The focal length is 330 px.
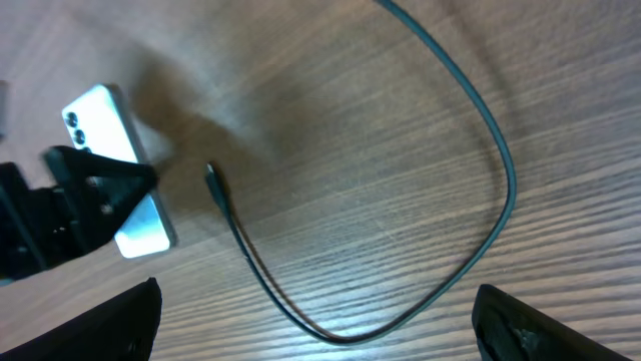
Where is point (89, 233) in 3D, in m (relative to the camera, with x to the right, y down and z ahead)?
(-0.139, 0.032, 0.196)

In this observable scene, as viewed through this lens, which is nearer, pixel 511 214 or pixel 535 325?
pixel 535 325

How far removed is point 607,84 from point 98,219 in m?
0.28

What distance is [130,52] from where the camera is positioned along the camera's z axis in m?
0.25

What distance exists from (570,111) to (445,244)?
0.293ft

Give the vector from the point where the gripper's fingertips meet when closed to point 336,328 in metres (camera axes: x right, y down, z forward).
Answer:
(0.014, 0.071, 0.137)

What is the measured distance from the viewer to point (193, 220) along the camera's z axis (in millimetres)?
264

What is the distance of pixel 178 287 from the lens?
0.29 m

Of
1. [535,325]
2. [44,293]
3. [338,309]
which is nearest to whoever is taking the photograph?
[535,325]

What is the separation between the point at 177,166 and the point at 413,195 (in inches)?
7.11

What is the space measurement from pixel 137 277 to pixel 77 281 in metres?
0.11

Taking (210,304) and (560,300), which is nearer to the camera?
(560,300)

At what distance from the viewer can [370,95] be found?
0.601 ft

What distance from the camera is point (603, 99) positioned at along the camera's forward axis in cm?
14.3

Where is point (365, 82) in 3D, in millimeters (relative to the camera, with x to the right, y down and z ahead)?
(27, -55, 183)

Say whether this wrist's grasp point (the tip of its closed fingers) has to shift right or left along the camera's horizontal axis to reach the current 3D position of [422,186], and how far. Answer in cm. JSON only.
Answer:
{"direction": "right", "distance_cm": 6.0}

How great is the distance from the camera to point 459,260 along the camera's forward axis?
185mm

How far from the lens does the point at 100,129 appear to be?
0.911ft

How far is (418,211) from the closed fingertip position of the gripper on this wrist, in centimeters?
11.1

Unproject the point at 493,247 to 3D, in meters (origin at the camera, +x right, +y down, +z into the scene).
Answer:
(0.096, 0.037, 0.176)

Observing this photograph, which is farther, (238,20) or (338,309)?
(338,309)

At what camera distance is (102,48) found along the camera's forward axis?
260 mm

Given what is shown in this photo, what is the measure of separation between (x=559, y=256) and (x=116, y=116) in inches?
12.59

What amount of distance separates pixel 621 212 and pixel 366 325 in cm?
15.4

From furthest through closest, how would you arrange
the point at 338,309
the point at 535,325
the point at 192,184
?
the point at 192,184 > the point at 338,309 > the point at 535,325

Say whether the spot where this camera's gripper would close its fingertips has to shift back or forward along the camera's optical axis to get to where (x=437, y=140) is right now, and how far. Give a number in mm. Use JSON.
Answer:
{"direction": "forward", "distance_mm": 80}

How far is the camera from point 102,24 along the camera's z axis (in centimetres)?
25.4
